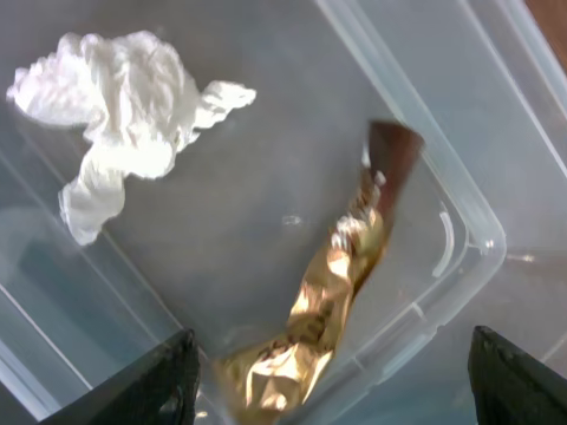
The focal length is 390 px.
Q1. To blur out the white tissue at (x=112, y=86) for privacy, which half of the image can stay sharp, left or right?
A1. right

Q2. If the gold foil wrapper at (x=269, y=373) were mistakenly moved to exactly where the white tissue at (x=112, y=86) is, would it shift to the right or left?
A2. left

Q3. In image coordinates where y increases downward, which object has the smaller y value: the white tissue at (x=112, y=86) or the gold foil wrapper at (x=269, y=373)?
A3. the white tissue

